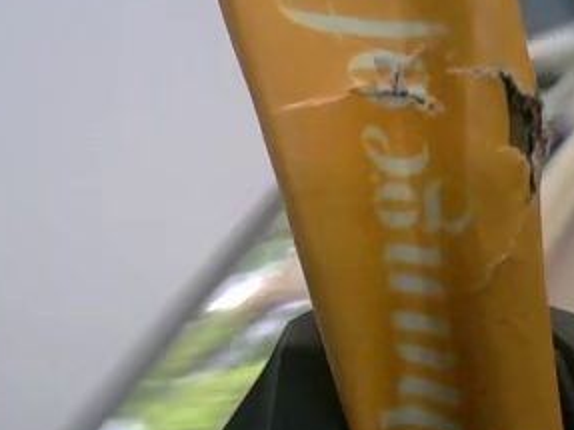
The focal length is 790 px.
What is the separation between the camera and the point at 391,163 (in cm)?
6.2

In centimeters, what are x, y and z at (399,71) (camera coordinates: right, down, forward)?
(0.9, -1.1, 6.2)

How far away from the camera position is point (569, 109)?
0.64m

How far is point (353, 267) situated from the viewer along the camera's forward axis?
6.4 centimetres

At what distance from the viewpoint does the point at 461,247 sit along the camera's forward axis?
0.06 m

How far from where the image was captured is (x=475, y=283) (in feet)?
0.20

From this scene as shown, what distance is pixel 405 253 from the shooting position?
0.206 ft

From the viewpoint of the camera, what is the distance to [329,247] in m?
0.06

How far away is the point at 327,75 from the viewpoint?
0.06 m

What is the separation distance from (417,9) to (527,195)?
1.7cm

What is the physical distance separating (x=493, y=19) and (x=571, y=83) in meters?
0.66

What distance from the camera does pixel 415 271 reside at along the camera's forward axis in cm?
6.3

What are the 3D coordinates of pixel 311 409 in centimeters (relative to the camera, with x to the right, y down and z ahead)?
(0.2, 1.7, 6.9)

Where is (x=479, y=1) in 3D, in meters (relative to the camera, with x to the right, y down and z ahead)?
(0.015, -0.017, 0.062)
